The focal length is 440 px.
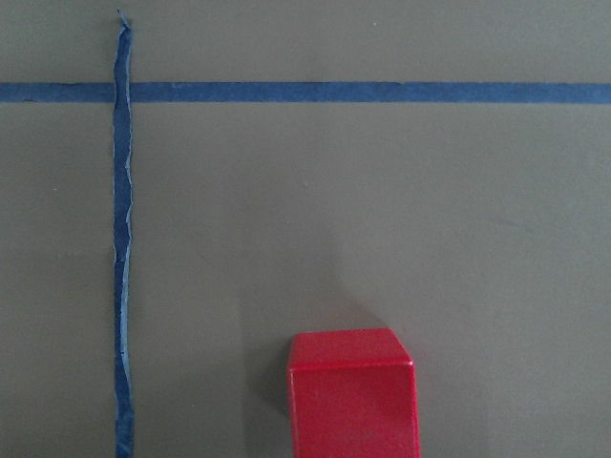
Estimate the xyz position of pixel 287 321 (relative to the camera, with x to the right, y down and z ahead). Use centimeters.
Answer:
(-0.9, 4.5, 22.1)

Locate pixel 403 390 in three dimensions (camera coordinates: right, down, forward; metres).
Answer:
(0.037, 0.061, 0.169)

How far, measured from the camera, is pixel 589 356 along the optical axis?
220 mm

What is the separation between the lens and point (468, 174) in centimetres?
21.8

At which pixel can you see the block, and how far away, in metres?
(353,390), 0.169 metres

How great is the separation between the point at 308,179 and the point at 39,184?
13.5 centimetres

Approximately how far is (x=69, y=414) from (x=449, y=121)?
24.0cm

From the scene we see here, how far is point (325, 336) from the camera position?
8.32 inches

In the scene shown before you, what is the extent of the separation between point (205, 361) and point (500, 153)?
0.178m

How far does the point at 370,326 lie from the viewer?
0.723ft

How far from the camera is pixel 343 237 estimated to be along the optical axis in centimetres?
22.0

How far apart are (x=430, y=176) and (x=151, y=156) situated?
0.138 meters

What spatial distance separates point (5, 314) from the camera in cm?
22.4

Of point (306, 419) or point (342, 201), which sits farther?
point (342, 201)

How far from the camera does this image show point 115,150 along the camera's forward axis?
218 millimetres

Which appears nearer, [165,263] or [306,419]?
[306,419]

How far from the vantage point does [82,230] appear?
0.727 feet
